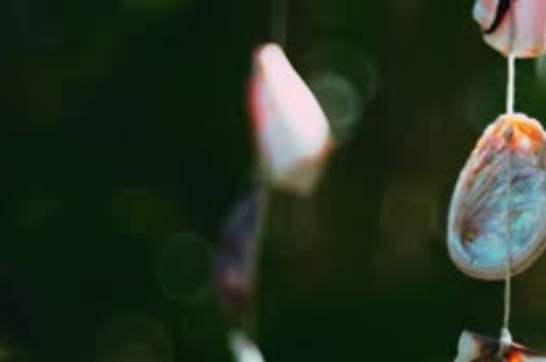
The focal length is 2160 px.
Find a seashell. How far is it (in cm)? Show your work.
Pixel: (488, 204)
Opposite edges: (482, 277), (528, 117)
Size in pixels = √((528 − 482)² + (277 − 117)²) = 166 px
Real size ≈ 4.9 cm
Depth = focal length × real size / size in pixels = 2160 × 4.9 / 166 = 63.8 cm
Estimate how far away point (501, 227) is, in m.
0.64
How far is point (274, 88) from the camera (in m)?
0.65
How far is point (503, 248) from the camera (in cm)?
63.6
